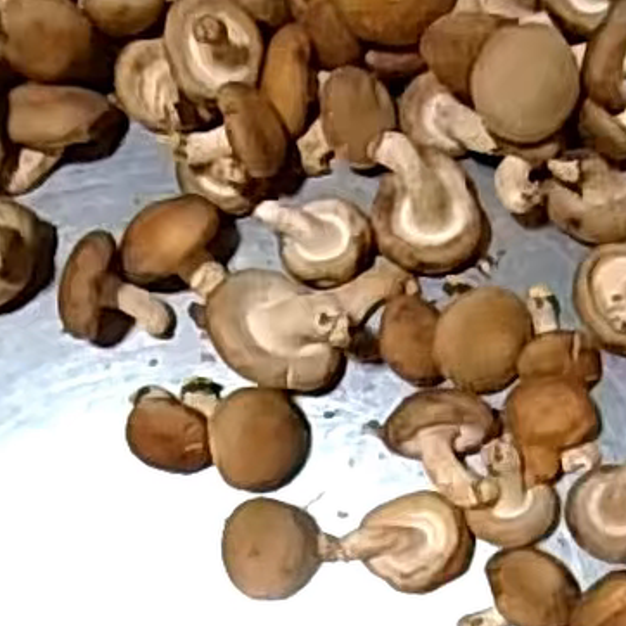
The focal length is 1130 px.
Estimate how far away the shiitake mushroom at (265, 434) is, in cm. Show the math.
Endpoints: (257, 387), (257, 494)
Actual size ~ 4.4 cm
Size in the image = 494 - 387 = 107 px
Depth = focal length * actual size / size in the image = 1130 * 4.4 / 107 = 46.5 cm
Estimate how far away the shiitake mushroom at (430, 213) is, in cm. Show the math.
Endpoints: (431, 147), (431, 276)
Actual size ~ 5.5 cm
Size in the image = 276 - 147 = 129 px
Depth = focal length * actual size / size in the image = 1130 * 5.5 / 129 = 48.2 cm
